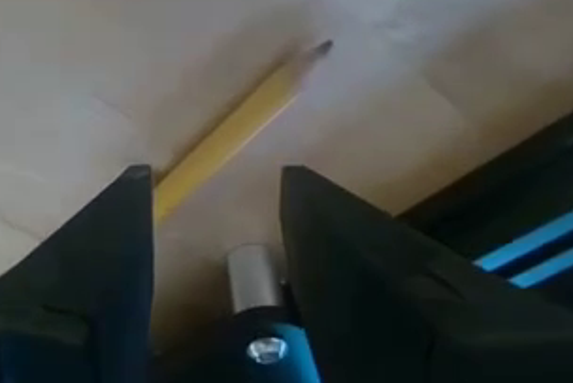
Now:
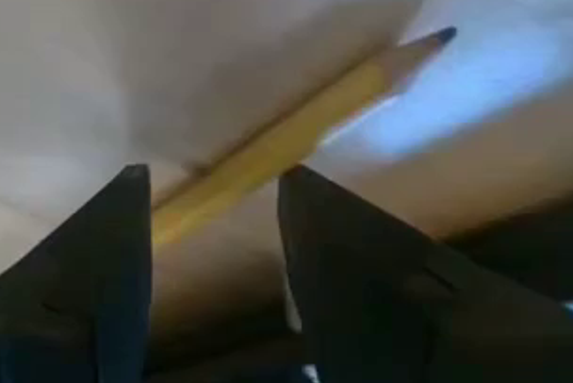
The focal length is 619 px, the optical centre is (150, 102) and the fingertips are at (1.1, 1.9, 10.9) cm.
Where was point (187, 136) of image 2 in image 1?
[146, 143]
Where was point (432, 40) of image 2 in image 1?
[320, 50]
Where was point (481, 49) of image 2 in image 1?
[342, 58]
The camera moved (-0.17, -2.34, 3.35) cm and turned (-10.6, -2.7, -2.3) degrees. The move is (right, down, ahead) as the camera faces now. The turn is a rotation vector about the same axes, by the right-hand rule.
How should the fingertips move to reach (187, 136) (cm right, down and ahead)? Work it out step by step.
Same point in image 1: (146, 143)
Lens distortion: small
Without the rotation = (146, 143) rotated by (10.6, 2.7, 2.3) degrees = (176, 28)
Shift in y = 28 − 136 = -108 px
Pixels from centre = 28 − 102 = -74 px
Depth = (focal length × move down − pixels from centre × move ahead) / shift = (619 × (-2.34) − (-74) × 3.35) / (-108) = (-1448.46 − (-247.9)) / (-108) = -1200.56 / (-108) = 11.1 cm
Right of the camera = (x − centre x) × depth / focal length = (187 − 150) × 11.1 / 619 = 0.7 cm
Down from the camera = (y − centre y) × depth / focal length = (136 − 102) × 11.1 / 619 = 0.6 cm
Offset = (right, down, depth) − fingertips = (0.7, 0.6, 11.1) − (1.1, 1.9, 10.9) = (-0.4, -1.3, 0.2) cm
Between the fingers? maybe
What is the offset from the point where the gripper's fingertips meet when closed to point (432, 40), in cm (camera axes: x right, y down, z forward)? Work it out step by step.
Same point in image 1: (320, 50)
Lens distortion: small
Without the rotation = (320, 50) rotated by (10.6, 2.7, 2.3) degrees = (362, -62)
Shift in y = -62 − 40 = -102 px
Pixels from centre = -62 − 102 = -164 px
Depth = (focal length × move down − pixels from centre × move ahead) / shift = (619 × (-2.34) − (-164) × 3.35) / (-102) = (-1448.46 − (-549.4)) / (-102) = -899.06 / (-102) = 8.8 cm
Right of the camera = (x − centre x) × depth / focal length = (432 − 150) × 8.8 / 619 = 4.0 cm
Down from the camera = (y − centre y) × depth / focal length = (40 − 102) × 8.8 / 619 = -0.9 cm
Offset = (right, down, depth) − fingertips = (4.0, -0.9, 8.8) − (1.1, 1.9, 10.9) = (2.9, -2.8, -2.1) cm
Between the fingers? no
